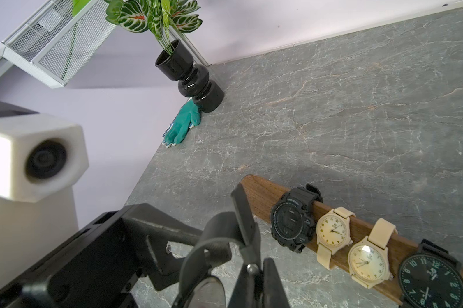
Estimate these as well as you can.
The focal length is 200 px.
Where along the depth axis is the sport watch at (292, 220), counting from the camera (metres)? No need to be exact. 0.22 m
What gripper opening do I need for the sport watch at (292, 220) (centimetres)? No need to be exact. 5 cm
